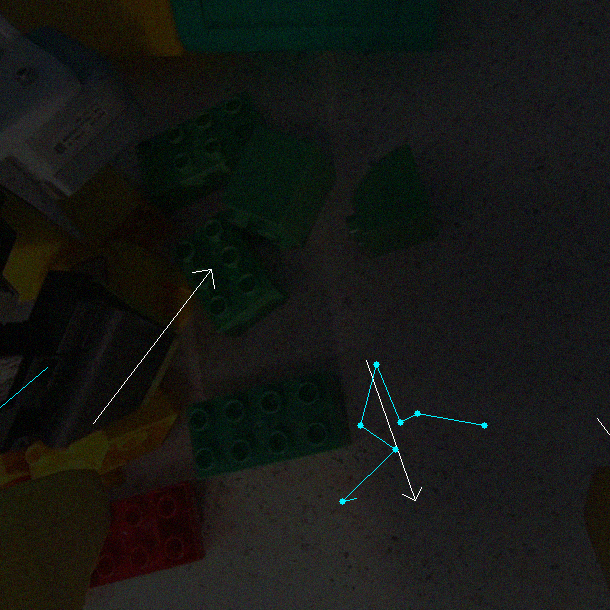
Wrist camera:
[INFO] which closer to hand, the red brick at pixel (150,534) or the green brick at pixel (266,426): The green brick
